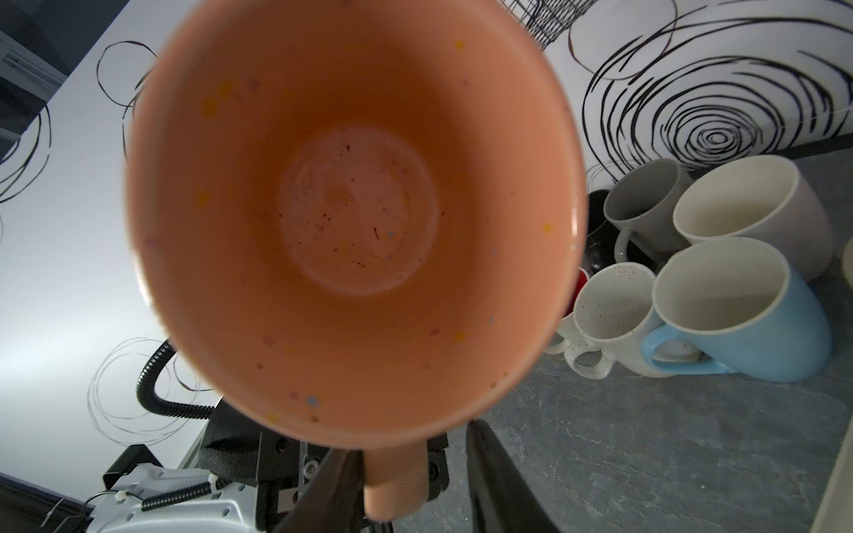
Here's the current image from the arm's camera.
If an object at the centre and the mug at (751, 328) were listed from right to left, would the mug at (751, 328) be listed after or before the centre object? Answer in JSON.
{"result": "before"}

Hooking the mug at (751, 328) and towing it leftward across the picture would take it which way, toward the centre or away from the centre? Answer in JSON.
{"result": "toward the centre"}

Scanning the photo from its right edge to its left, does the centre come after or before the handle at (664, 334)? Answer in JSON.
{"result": "after"}

